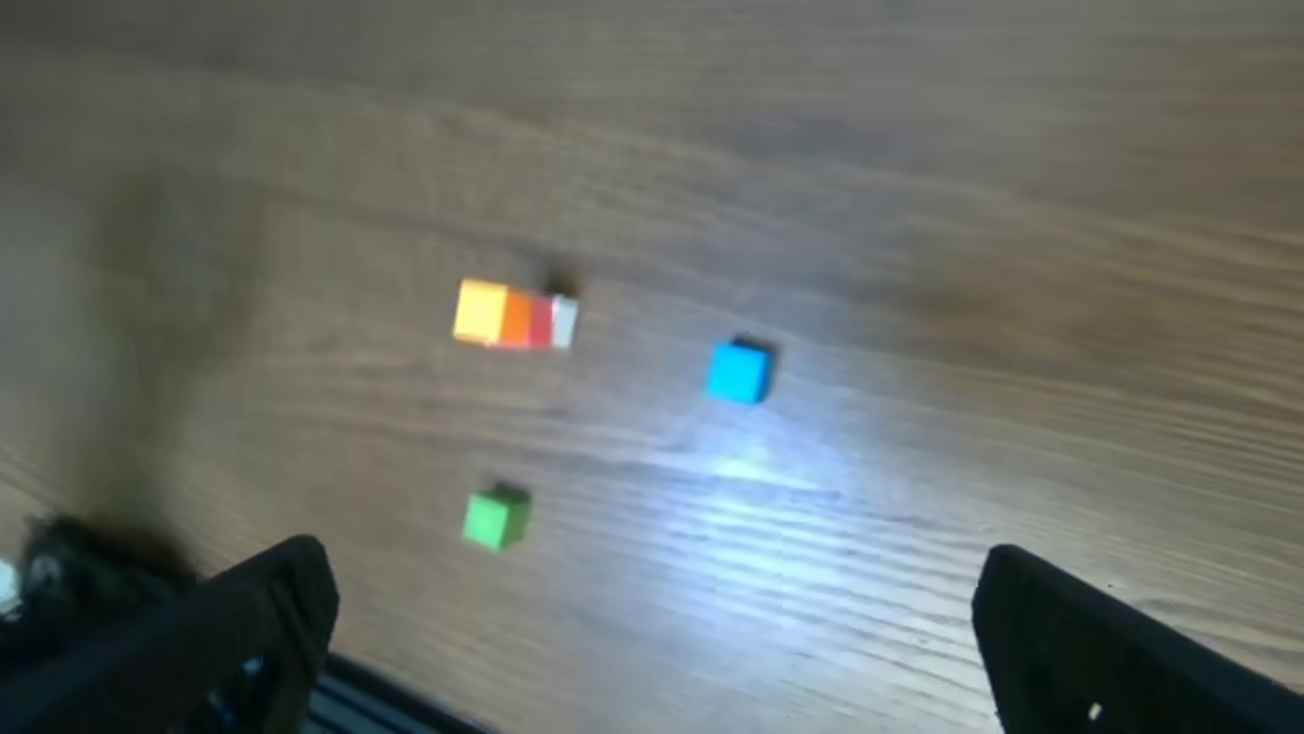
How wide does the hand have to open to take the blue cube near (738, 372)? No need to be exact. -> Approximately 3cm.
Depth reading at the blue cube near (738, 372)? No need to be exact. -> 33cm.
the depth at the green cube near (496, 516)? No need to be exact. -> 38cm from the camera.
